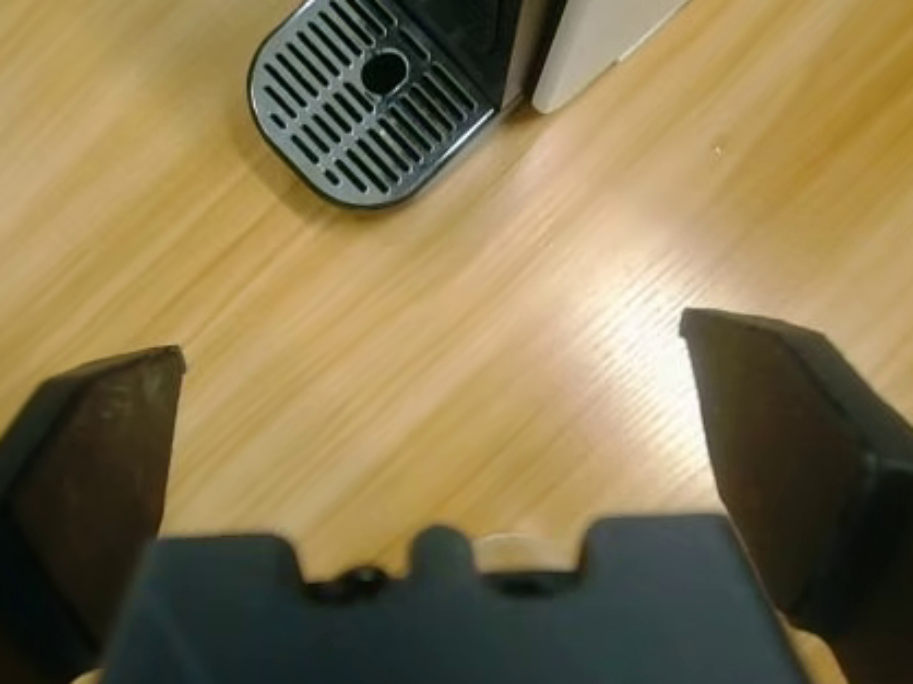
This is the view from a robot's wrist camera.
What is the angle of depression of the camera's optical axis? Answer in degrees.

About 83°.

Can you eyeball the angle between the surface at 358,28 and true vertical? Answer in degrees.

About 88°.

